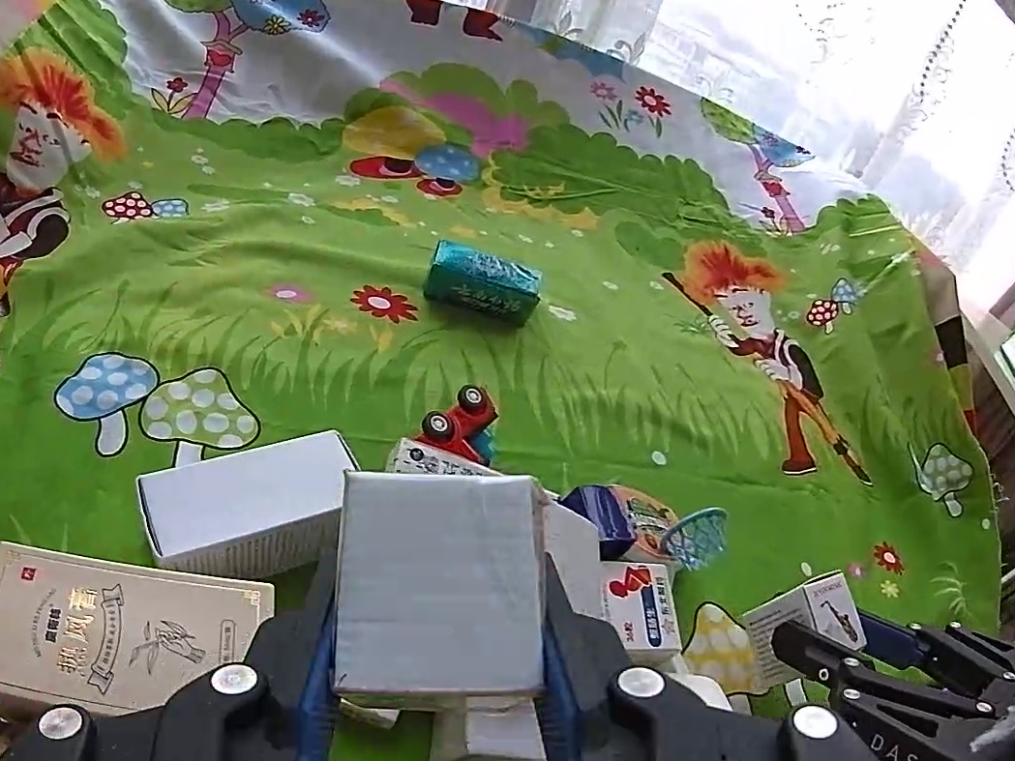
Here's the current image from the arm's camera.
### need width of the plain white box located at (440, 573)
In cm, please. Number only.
3.5

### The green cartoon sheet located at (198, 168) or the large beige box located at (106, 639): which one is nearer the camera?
large beige box

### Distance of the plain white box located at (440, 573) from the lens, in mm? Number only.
98

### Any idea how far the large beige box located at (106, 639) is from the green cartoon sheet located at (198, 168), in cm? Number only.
37.2

